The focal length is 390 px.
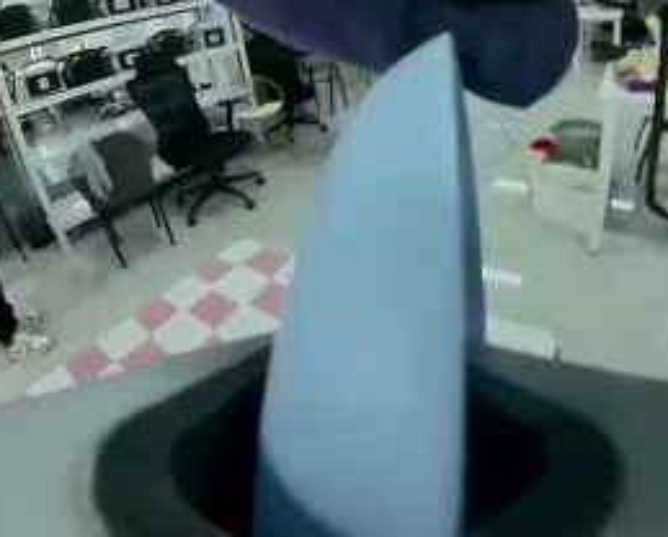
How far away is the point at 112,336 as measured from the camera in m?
0.62

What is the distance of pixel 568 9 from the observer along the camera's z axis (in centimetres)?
11.6

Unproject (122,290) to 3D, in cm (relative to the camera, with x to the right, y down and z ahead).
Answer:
(-111.4, 16.4, 199.1)

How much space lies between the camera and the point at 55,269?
2.21 meters

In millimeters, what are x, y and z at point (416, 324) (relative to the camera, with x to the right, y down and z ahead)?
(18, 12, 86)

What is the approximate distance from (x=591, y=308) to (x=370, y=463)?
1810 mm

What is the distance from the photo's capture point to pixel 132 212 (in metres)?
2.65

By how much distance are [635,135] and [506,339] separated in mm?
2962

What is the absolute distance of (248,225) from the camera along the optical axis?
2.34 meters

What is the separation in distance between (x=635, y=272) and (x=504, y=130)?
174.8 cm

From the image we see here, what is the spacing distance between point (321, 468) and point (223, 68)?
3617 millimetres

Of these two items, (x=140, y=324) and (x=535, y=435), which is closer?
(x=535, y=435)

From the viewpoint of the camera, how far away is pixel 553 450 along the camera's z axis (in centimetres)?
6.6

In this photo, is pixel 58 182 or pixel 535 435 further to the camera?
pixel 58 182

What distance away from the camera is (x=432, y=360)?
8.3 cm

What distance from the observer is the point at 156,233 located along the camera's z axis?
94.34 inches

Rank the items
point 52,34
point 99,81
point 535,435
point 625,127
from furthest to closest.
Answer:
1. point 625,127
2. point 99,81
3. point 52,34
4. point 535,435

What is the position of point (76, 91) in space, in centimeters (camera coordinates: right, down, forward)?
(-172.4, -105.1, 209.3)

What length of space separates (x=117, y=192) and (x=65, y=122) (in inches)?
40.41

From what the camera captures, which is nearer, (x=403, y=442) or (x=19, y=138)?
(x=403, y=442)

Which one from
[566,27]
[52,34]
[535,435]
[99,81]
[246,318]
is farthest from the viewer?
[99,81]

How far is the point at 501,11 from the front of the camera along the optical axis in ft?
0.36

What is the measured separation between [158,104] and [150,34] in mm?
826
